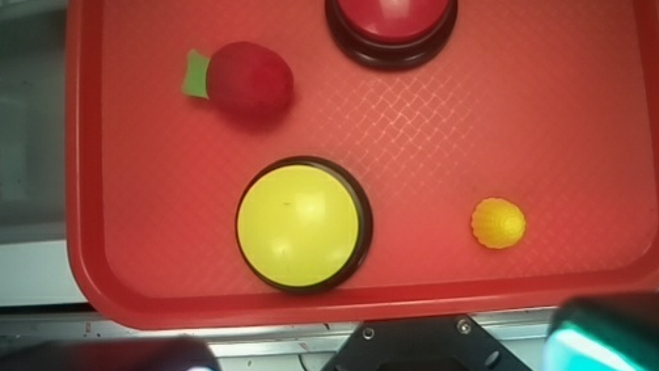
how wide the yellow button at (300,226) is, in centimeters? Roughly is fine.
7 cm.
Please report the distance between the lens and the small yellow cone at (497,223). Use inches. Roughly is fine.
10 in.
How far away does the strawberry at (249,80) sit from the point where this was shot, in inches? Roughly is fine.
9 in.
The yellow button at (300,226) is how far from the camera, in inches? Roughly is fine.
10 in.
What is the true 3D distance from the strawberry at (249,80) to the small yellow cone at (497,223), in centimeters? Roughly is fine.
16 cm.
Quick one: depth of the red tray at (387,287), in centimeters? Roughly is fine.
27 cm.
